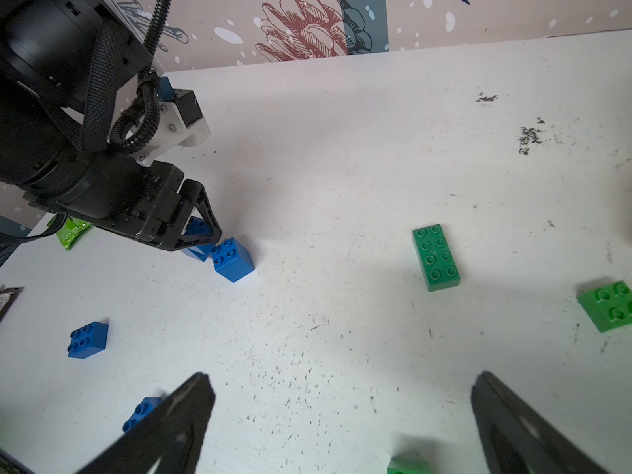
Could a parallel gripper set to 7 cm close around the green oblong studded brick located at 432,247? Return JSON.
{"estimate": true}
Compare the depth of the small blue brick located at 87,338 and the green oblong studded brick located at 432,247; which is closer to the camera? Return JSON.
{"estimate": "green oblong studded brick"}
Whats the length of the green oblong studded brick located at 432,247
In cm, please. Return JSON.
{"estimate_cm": 6.6}
